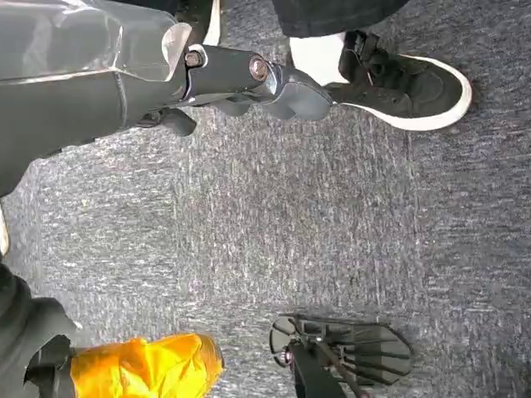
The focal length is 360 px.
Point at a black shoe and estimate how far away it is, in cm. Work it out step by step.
Location: (414, 91)
Edge pixels: (339, 63), (465, 112)
Apparent size = sqrt((465 - 339)^2 + (112 - 63)^2) = 135 px
Physical size: about 18.6 cm
Distance from the camera = focal length * physical size / apparent size = 360 * 18.6 / 135 = 49.6 cm
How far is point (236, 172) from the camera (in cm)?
70.4
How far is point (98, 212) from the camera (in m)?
0.90
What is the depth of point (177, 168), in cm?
77.6
